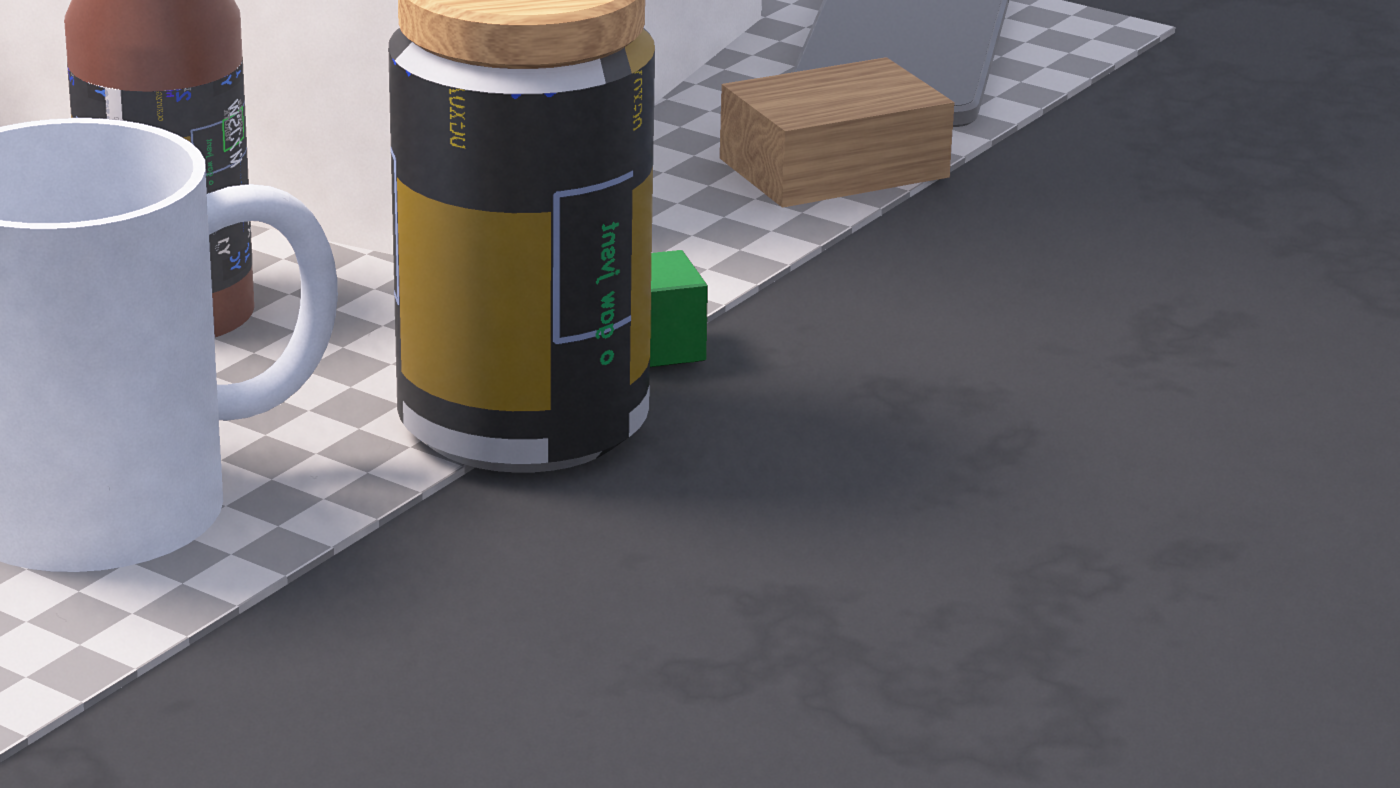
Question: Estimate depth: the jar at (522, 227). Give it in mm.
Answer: About 825 mm.

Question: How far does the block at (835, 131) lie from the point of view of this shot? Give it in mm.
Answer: It's 1032 mm away.

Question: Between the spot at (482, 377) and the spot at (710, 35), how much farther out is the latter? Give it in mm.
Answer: Something like 306 mm.

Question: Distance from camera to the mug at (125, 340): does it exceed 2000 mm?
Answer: no

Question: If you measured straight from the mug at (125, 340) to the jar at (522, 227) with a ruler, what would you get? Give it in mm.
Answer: Roughly 111 mm in a straight line.

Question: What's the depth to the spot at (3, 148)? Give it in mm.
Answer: Around 824 mm.

